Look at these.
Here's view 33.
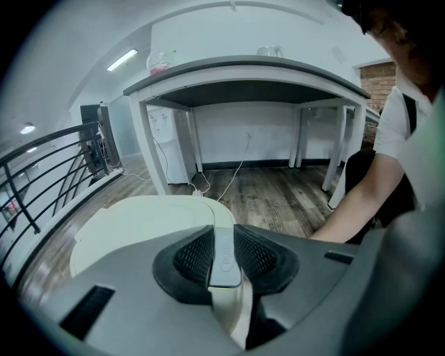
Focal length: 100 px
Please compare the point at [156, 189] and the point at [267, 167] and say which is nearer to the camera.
Closer: the point at [156, 189]

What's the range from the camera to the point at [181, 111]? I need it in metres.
I'd say 0.844m.

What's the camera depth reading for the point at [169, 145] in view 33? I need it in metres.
Its depth is about 0.837m.

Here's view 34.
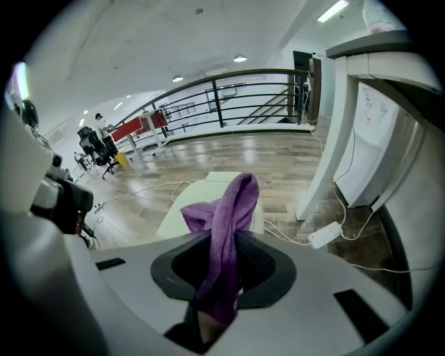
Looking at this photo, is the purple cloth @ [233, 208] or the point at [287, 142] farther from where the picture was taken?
The more distant is the point at [287, 142].

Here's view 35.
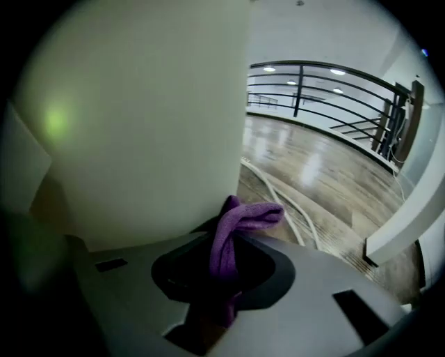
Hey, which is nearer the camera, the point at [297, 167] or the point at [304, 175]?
That would be the point at [304, 175].

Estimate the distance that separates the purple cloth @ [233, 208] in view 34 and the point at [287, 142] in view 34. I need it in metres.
roughly 1.521m

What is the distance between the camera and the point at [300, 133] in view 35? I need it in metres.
Roughly 0.906m from the viewpoint.

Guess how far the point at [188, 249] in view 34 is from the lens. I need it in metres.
Its depth is about 0.066m.

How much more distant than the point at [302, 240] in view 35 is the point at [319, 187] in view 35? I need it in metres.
Depth difference is 0.106m.

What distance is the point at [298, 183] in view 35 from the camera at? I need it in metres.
Maybe 0.267m.

